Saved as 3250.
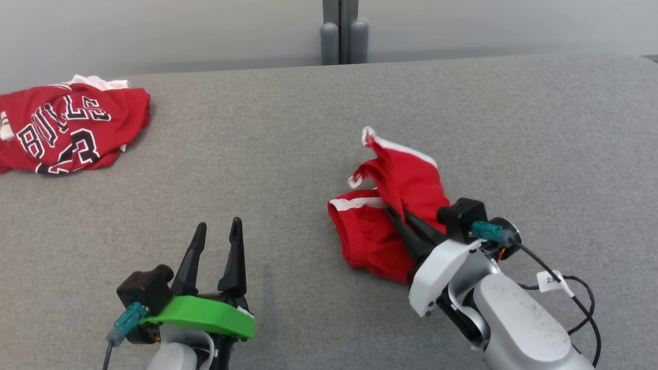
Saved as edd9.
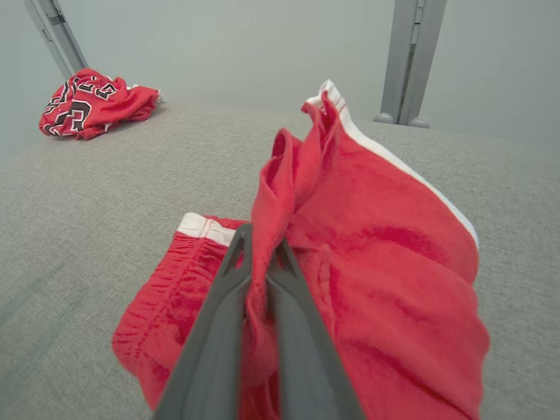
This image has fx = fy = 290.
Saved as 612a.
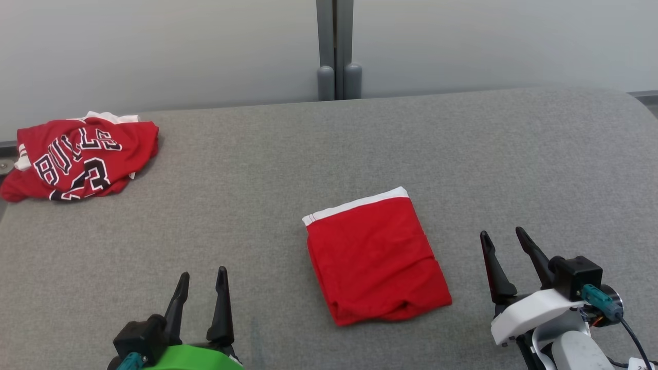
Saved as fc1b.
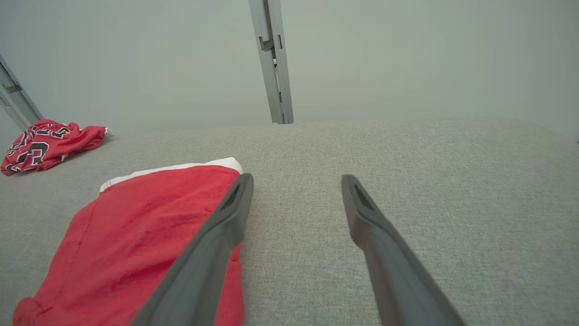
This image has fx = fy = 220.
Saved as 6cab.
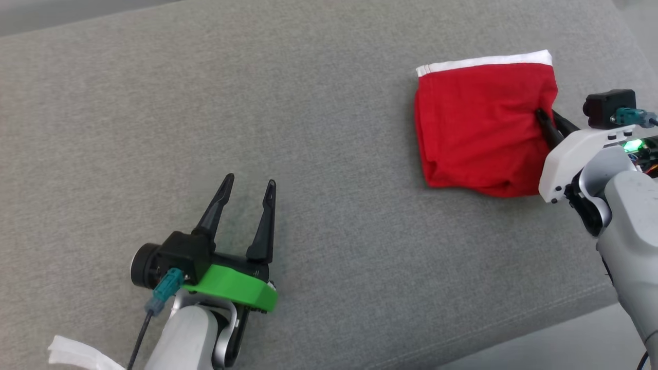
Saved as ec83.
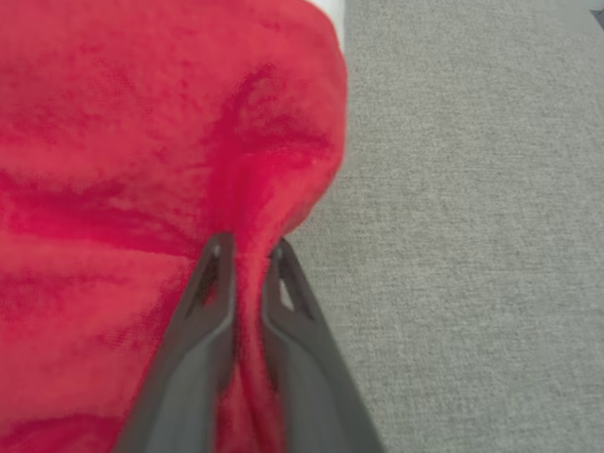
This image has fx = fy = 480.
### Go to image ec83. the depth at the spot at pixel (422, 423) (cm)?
~14.6 centimetres

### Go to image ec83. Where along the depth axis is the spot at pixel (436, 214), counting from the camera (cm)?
~18.0 centimetres

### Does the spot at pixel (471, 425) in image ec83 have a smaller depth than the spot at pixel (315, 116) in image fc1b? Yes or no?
yes

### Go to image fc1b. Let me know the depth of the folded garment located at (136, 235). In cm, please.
~17.7 centimetres

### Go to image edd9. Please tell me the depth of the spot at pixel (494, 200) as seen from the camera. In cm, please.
~24.0 centimetres

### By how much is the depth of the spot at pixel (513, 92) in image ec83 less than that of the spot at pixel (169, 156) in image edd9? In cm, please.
11.3 centimetres

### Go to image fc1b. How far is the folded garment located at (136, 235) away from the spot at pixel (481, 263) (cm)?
~27.5 centimetres

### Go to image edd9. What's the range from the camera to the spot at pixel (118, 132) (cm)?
~41.0 centimetres

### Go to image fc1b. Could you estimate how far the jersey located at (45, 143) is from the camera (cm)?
~42.9 centimetres

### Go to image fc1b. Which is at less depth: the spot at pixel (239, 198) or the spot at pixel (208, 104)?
the spot at pixel (239, 198)

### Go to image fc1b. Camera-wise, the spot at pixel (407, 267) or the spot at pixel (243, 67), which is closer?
the spot at pixel (407, 267)

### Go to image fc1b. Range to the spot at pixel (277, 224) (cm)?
~22.6 centimetres

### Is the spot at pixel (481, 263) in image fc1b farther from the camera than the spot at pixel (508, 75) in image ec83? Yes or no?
no

